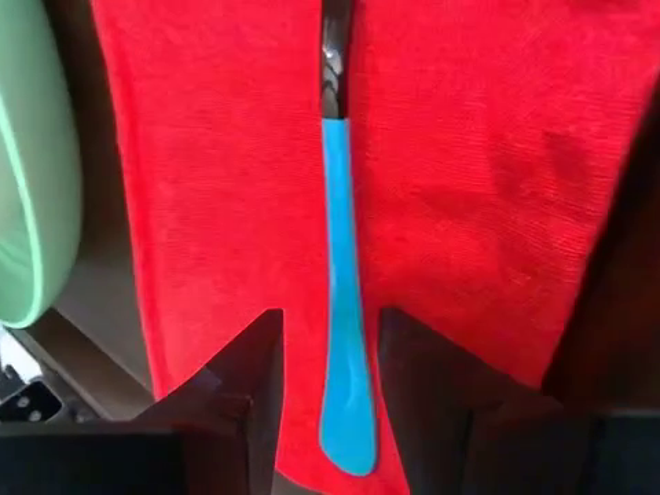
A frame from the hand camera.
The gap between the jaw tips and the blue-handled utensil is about 3.6 centimeters.
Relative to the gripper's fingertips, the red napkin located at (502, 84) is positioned 2.5 centimeters right, 5.5 centimeters up and 1.9 centimeters back.
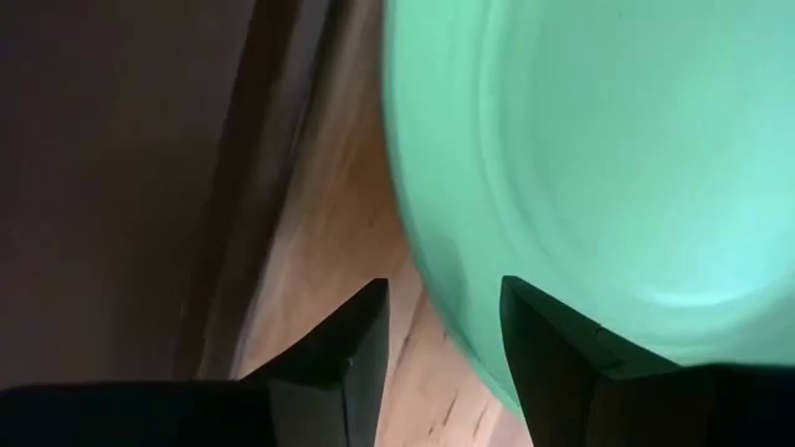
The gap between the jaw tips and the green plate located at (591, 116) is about 7.8 centimeters.
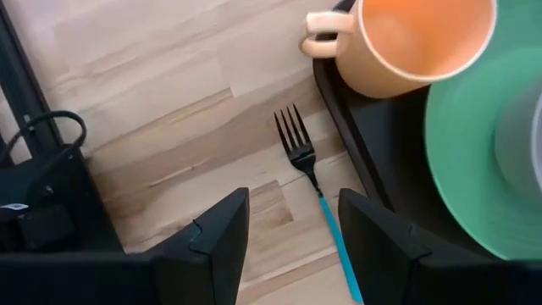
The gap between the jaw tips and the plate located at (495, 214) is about 26.4 centimeters.
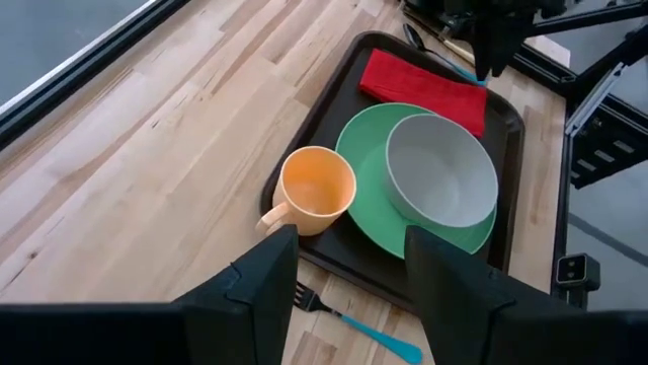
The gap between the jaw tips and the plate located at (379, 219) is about 35.7 centimeters.
